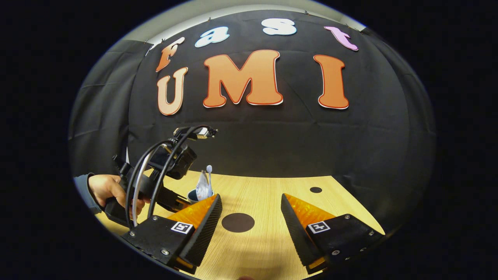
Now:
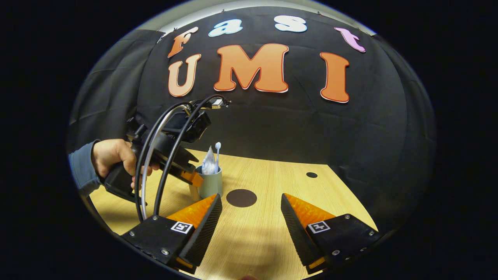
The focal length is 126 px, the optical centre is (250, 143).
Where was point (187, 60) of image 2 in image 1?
[175, 74]
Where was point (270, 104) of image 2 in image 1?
[265, 117]
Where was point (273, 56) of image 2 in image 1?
[263, 64]
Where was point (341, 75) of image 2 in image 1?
[338, 78]
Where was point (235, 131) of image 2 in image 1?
[231, 149]
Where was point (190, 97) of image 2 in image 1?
[181, 115]
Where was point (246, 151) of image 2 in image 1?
[244, 169]
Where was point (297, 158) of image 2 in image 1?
[299, 172]
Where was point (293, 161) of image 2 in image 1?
[295, 177]
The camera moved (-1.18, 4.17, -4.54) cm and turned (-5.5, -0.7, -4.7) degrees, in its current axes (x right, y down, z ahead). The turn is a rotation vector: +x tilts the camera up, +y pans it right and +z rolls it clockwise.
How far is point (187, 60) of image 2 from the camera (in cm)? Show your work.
Match in image 1: (175, 74)
Lens distortion: too large to triangulate
Depth ≈ 56.7 cm
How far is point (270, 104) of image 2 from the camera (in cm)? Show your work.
Match in image 1: (265, 117)
Lens distortion: too large to triangulate
Depth ≈ 57.1 cm
